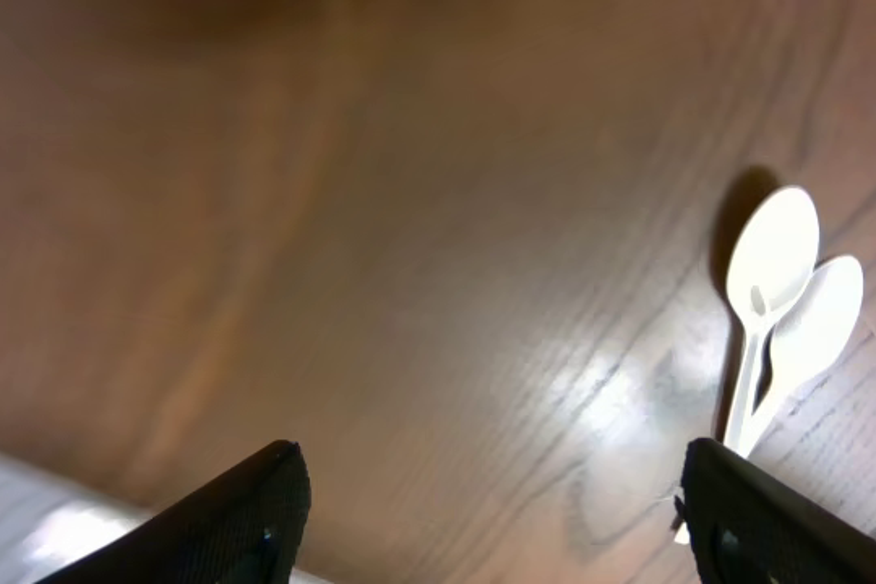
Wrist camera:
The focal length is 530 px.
Operator: need to line the fingers up with the white spoon at pixel (816, 326), which way, left or right?
Robot: right
Operator: Tell me the distance from the viewpoint to the white spoon at pixel (816, 326). (in cm) Just the number.
Robot: 24.5
